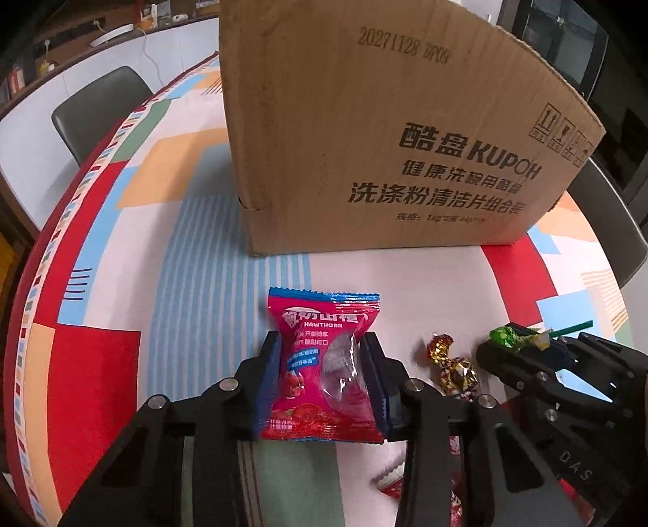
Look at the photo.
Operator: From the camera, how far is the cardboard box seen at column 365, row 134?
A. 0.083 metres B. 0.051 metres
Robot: A
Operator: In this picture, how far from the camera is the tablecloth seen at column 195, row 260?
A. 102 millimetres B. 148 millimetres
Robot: B
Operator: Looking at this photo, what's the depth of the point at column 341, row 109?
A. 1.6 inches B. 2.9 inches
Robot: B
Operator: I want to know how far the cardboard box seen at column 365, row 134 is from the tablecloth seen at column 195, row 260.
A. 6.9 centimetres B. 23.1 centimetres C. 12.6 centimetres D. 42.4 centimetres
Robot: C
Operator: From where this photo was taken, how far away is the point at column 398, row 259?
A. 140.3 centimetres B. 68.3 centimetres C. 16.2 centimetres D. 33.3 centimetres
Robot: C
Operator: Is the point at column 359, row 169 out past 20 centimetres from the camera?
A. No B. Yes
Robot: A
